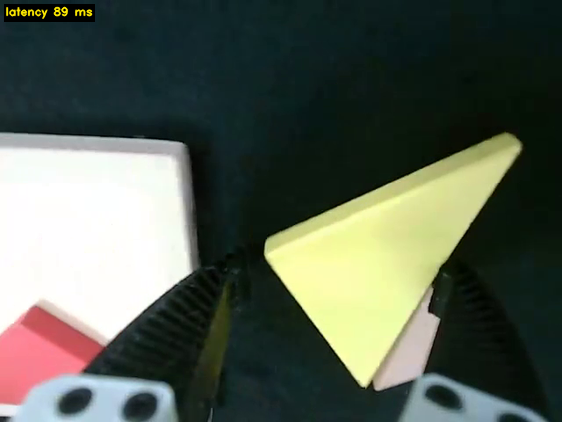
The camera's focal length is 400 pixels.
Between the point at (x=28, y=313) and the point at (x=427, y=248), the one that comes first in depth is the point at (x=427, y=248).
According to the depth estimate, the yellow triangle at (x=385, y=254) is 112 mm from the camera.
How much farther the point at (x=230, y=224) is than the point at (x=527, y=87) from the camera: 24 mm.
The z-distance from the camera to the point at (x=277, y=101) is 99 mm.
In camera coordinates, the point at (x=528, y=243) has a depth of 122 mm.
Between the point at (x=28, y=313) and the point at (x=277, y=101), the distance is 110 mm.
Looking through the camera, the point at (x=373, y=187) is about 113 mm away.
